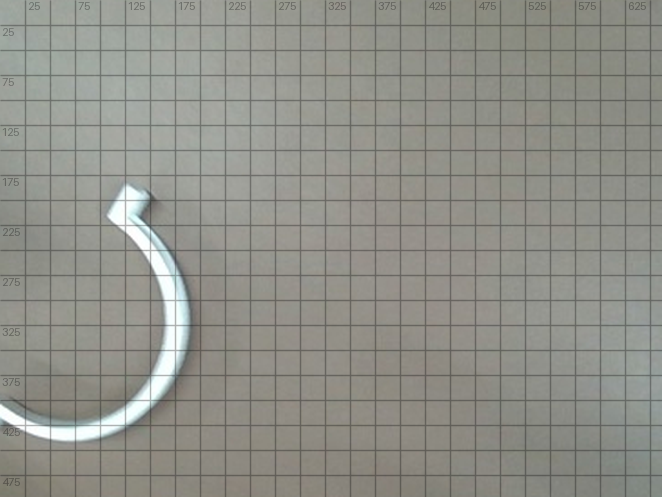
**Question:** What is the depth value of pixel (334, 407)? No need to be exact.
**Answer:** About 47 cm

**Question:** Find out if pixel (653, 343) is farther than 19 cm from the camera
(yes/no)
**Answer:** Yes

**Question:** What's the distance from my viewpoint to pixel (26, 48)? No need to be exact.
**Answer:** About 48 cm

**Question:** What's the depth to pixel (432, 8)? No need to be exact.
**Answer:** About 47 cm

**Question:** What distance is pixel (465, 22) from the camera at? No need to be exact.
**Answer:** About 47 cm

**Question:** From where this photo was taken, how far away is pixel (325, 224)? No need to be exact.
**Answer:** About 47 cm

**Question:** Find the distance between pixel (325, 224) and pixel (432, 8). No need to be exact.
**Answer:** About 15 cm

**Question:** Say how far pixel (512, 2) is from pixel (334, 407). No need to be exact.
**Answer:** About 28 cm

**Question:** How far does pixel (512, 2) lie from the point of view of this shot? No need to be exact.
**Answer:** About 47 cm

